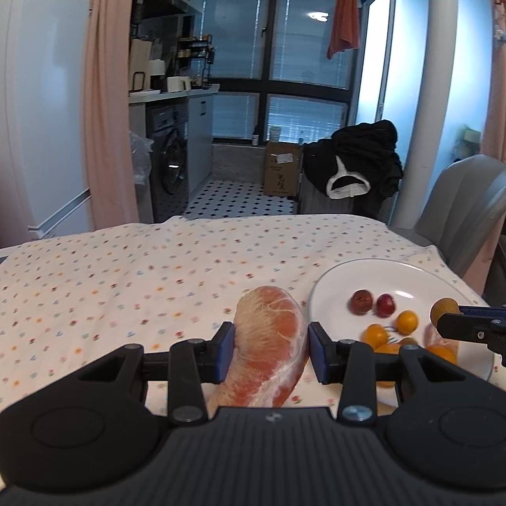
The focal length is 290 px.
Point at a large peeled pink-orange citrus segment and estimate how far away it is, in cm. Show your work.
Location: (268, 343)
Edges: (234, 348), (303, 369)
Apparent size = sqrt((303 - 234)^2 + (369 - 348)^2) = 72 px
True size ≈ 3.2 cm
Distance = focal length * true size / apparent size = 290 * 3.2 / 72 = 12.9 cm
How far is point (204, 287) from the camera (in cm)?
32.2
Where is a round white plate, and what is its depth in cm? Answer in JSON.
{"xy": [443, 284], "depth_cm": 31.4}
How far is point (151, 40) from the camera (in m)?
1.80
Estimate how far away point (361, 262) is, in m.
0.33
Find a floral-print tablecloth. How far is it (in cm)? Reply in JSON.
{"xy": [120, 280], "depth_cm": 31.8}
